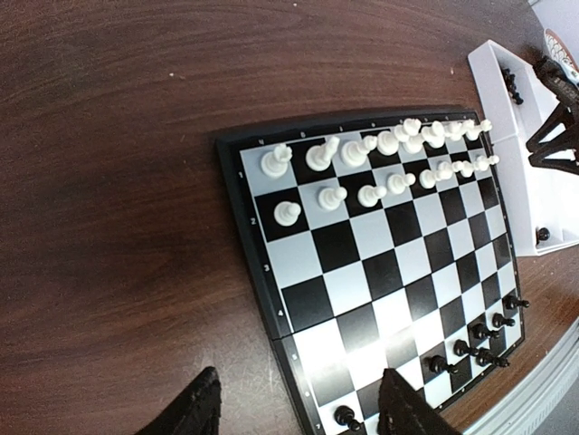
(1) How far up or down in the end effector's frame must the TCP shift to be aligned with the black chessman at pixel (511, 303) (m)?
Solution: Down by 0.10 m
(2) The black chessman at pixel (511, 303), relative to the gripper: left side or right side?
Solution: Right
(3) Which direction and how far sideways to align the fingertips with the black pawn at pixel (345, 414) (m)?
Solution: Right by 0.03 m
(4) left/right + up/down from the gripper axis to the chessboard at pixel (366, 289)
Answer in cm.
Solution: Right by 5 cm, then down by 5 cm
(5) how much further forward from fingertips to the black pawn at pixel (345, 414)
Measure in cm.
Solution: 6 cm
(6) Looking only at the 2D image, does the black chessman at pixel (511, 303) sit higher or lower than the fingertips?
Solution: Higher
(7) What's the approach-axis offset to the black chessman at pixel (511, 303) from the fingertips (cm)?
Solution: 15 cm
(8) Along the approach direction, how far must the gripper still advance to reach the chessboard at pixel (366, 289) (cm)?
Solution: 12 cm
